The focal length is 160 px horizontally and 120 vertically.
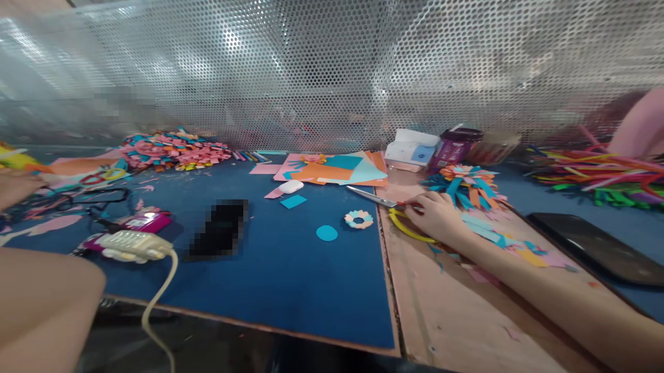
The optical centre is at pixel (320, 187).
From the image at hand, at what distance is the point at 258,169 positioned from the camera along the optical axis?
528mm

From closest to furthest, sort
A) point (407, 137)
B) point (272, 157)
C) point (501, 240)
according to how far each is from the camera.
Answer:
point (501, 240)
point (407, 137)
point (272, 157)

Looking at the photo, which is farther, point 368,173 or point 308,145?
point 308,145

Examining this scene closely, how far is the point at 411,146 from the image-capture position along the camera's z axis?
0.449 m

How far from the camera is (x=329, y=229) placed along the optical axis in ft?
0.977

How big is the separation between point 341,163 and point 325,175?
3.80 inches

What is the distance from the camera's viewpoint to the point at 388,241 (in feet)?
0.920

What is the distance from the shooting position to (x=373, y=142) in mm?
588

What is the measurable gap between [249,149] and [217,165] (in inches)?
6.76

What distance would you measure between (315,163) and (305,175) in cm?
9.6

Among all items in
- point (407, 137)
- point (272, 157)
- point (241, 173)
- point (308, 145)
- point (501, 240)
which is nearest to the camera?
point (501, 240)

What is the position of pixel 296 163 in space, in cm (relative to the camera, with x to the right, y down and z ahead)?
(-8.1, -10.6, 54.2)

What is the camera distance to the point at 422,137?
17.26 inches

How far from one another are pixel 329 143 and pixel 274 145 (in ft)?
0.871

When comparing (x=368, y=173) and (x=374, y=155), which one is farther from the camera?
(x=374, y=155)

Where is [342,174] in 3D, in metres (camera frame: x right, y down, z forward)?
(0.064, -0.049, 0.472)

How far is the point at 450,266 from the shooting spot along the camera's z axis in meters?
0.239

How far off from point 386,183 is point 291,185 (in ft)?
0.806

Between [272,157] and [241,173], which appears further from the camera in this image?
[272,157]

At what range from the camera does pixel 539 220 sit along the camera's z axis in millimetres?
299

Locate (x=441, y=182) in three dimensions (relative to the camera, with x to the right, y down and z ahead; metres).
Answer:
(0.300, -0.015, 0.406)

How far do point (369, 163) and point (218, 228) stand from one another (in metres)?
0.450

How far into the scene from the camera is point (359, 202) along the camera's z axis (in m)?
0.369
